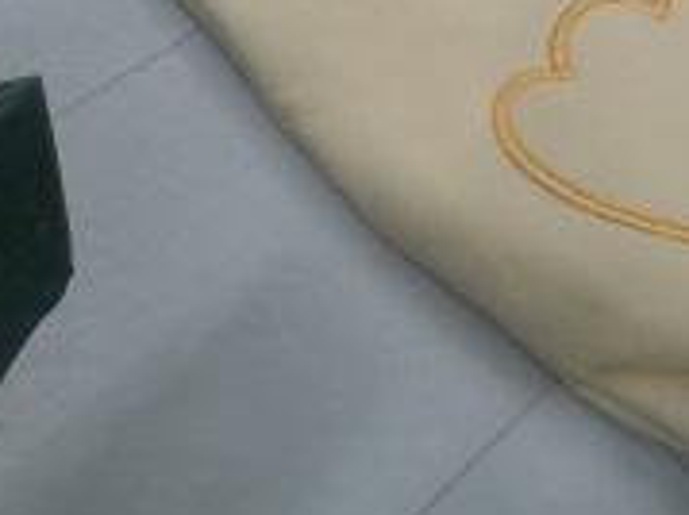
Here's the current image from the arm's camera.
Estimate depth: the spot at (456,297). 0.145 metres
What's the camera's distance to the orange stitched heart @ (648,101)? 0.146 metres
For the log: distance between the spot at (367,113) and the orange stitched heart @ (648,101)? 0.050 metres
Judge whether the spot at (217,486) lies more than 0.06 metres away from the camera. (yes/no) yes
What is the distance between the camera and the spot at (367,113)? 0.144 metres
Say the depth of the spot at (656,236). 0.133 metres
What is the distance between the camera and the spot at (479,220)? 0.135 metres
